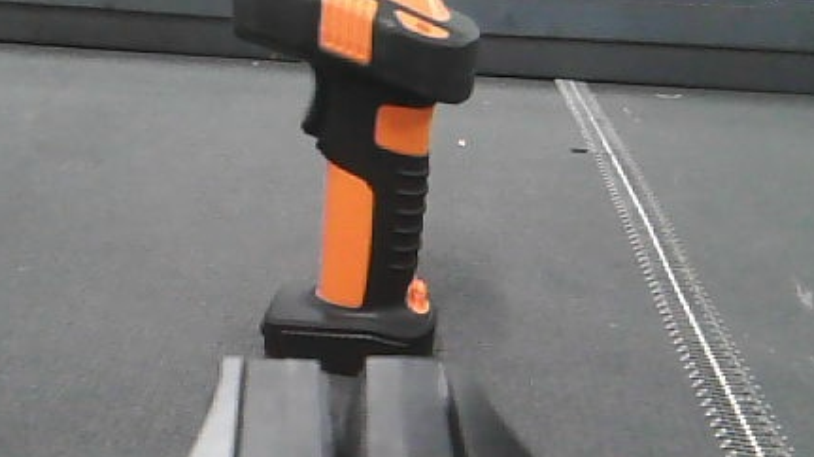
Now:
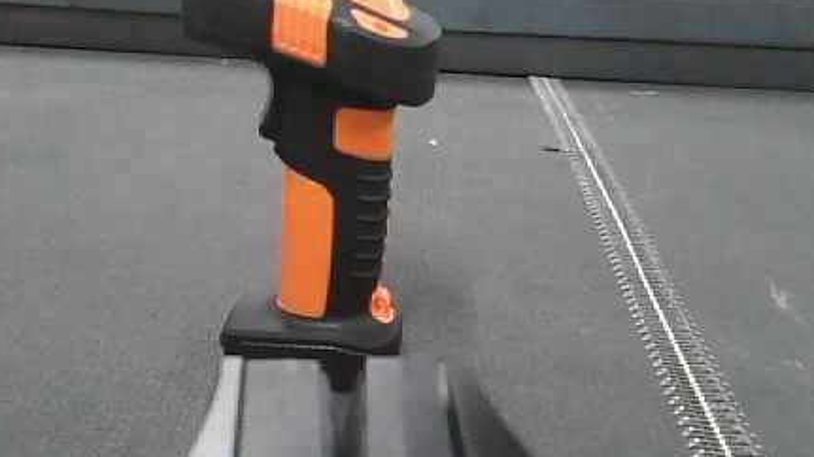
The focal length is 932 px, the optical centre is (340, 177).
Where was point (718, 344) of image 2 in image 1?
[745, 340]
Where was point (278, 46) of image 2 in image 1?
[325, 45]
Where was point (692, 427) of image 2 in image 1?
[719, 418]
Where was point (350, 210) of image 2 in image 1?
[389, 204]
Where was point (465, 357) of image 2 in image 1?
[497, 349]
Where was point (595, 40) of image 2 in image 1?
[622, 44]
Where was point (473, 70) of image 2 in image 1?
[500, 73]
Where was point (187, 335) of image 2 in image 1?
[229, 323]
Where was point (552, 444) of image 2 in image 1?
[583, 432]
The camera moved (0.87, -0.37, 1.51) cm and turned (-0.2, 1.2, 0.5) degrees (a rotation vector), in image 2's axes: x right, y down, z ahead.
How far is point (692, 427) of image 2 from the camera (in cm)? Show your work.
Match in image 1: (719, 418)
Lens distortion: small
With the camera's turn undone = (719, 418) rotated by (0.2, -1.2, -0.5) degrees = (698, 409)
Disparity in y = 409 - 427 = -18 px
Pixels from centre = 409 - 177 = 232 px
Depth = (focal length * move down - pixels from centre * move ahead) / disparity = (932 * (-0.37) - 232 * 1.51) / (-18) = (-344.84 - 350.32) / (-18) = -695.16 / (-18) = 38.6 cm
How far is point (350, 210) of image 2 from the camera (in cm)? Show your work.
Match in image 1: (389, 204)
Lens distortion: small
With the camera's turn undone = (389, 204) rotated by (0.2, -1.2, -0.5) degrees = (370, 200)
Disparity in x = 370 - 350 = 20 px
Pixels from centre = 370 - 340 = 30 px
Depth = (focal length * move right - pixels from centre * move ahead) / disparity = (932 * 0.87 - 30 * 1.51) / 20 = (810.84 - 45.3) / 20 = 765.54 / 20 = 38.3 cm
